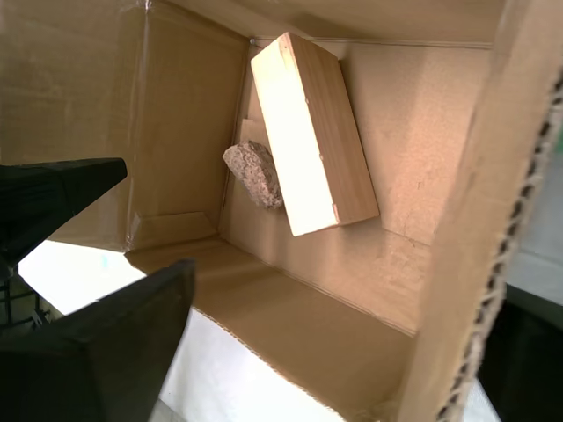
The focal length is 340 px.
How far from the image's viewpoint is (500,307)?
0.079 m

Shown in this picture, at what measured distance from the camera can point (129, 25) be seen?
22.6 centimetres

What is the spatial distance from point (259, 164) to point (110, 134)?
4.44 inches

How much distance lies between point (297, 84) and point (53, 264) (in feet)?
2.059

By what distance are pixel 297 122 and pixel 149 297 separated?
0.160m

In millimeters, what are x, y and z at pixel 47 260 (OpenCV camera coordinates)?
(-456, 89, 635)

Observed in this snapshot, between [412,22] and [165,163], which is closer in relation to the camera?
[412,22]

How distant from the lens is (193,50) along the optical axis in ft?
0.881

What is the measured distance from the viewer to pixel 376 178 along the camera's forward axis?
25.3 cm

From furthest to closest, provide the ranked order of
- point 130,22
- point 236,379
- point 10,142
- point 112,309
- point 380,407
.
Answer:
1. point 236,379
2. point 130,22
3. point 10,142
4. point 380,407
5. point 112,309

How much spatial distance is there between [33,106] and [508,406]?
26.7 centimetres

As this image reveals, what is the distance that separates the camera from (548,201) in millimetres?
200

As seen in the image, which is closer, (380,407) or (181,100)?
(380,407)

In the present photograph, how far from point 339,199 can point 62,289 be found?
0.616 metres

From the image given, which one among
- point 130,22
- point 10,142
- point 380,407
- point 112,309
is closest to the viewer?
point 112,309

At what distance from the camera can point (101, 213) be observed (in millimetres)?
255

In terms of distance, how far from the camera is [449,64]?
216 mm

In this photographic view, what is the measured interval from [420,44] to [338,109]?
0.067m

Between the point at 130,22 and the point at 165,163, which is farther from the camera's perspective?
the point at 165,163

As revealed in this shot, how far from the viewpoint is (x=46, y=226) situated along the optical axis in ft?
0.524

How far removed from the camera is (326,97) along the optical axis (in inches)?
9.00

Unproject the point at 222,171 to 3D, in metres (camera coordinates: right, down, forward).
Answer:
(-0.065, -0.041, 0.333)

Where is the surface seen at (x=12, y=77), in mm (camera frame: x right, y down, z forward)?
(-161, -79, 195)
